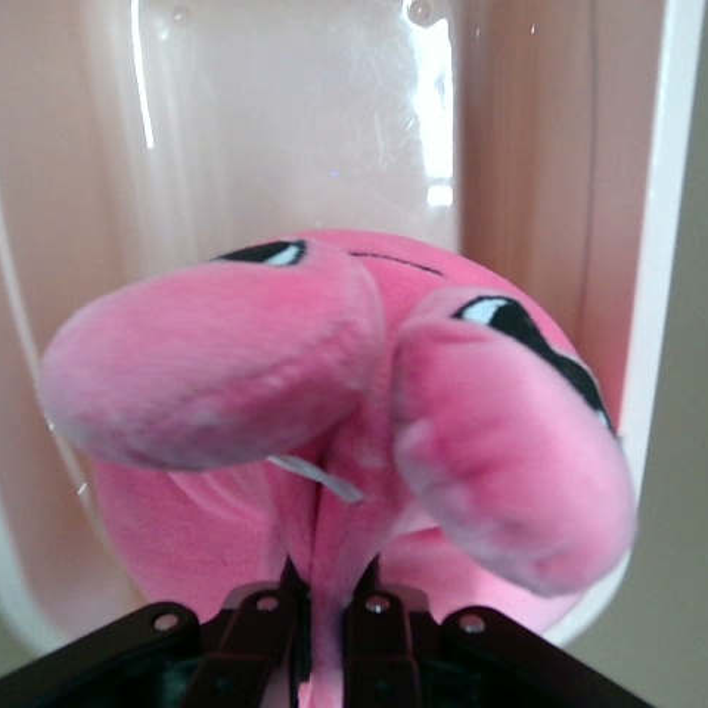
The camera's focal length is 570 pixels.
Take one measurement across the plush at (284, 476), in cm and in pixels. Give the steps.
Physical size ≈ 15.2 cm
Edges: (110, 540), (586, 367)
Size in pixels = sqrt((586 - 110)^2 + (540 - 367)^2) = 506 px
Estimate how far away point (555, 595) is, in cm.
15.1
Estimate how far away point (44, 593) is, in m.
0.215
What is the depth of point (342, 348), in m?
0.127
